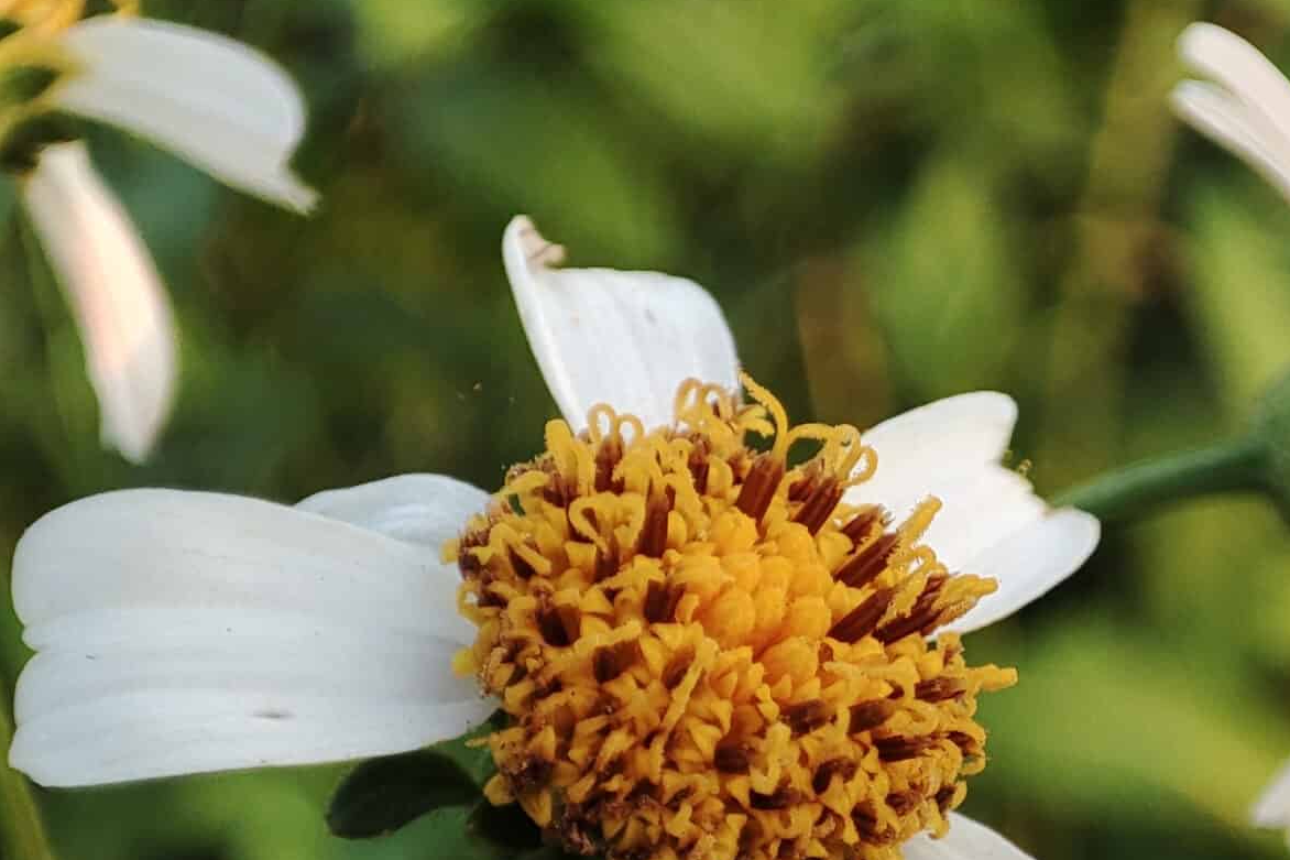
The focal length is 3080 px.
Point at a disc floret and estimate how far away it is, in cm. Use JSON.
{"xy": [721, 652], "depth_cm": 6.9}
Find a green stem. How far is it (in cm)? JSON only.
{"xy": [7, 790], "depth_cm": 7.1}
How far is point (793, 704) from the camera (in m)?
0.069
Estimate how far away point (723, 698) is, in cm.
6.9
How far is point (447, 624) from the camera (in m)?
0.069
